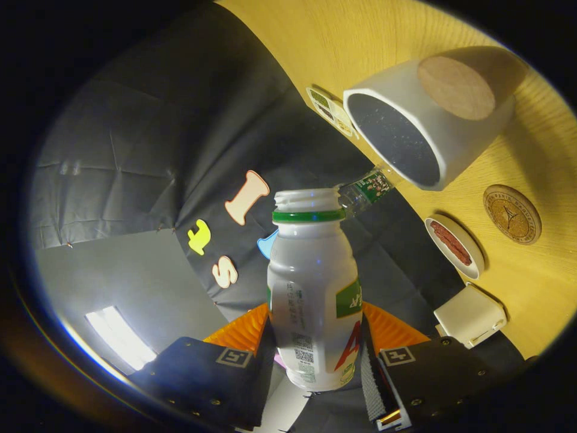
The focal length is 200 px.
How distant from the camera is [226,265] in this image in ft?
3.17

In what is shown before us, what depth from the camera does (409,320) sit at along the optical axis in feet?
1.90

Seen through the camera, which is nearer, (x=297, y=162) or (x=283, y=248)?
(x=283, y=248)

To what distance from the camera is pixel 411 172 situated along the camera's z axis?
0.10 metres

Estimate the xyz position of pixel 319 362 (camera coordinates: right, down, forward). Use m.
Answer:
(0.013, 0.097, 0.083)

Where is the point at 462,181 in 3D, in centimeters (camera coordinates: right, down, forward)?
(22.1, -5.7, 17.7)

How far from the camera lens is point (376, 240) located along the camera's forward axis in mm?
655

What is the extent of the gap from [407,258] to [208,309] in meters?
1.17

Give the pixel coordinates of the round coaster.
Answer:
[511, 213]

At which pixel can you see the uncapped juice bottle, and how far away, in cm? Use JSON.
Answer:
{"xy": [314, 289], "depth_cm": 8.3}

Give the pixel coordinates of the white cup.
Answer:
(410,130)

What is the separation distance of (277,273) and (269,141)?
826 millimetres

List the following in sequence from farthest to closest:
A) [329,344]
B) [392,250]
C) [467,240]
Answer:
[392,250] → [467,240] → [329,344]

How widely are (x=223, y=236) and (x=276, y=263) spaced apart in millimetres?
934

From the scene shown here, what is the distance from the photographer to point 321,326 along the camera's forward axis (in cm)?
8.2

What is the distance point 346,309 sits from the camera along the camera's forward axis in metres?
0.09

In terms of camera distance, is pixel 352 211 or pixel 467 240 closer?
pixel 467 240

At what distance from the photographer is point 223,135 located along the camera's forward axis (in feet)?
2.69

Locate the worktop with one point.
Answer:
(531, 282)

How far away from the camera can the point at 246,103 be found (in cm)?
71.0

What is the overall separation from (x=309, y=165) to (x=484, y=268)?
27.16 inches
